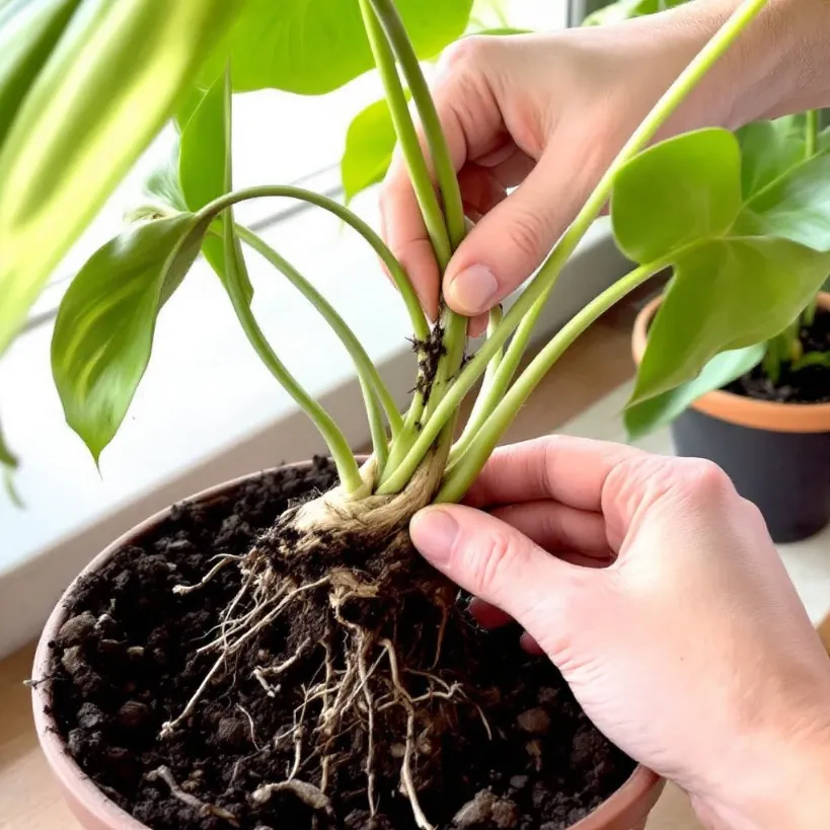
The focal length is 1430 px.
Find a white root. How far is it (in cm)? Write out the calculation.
Position in the image: (370, 733)
Edge pixels: (364, 642), (372, 816)
Size in pixels = sqrt((372 - 364)**2 + (816 - 642)**2) = 174 px
Actual size ~ 6.2 cm
Distance from the camera = focal length * actual size / size in pixels = 1430 * 6.2 / 174 = 51.0 cm
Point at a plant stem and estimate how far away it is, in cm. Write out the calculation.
Position in the image: (279, 368)
Edge pixels: (222, 224), (358, 492)
Size in pixels = sqrt((358 - 222)**2 + (492 - 224)**2) = 301 px
Actual size ~ 11.1 cm
Distance from the camera = focal length * actual size / size in pixels = 1430 * 11.1 / 301 = 52.7 cm
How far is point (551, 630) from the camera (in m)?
0.501
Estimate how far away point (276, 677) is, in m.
0.542
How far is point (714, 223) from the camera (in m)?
0.459
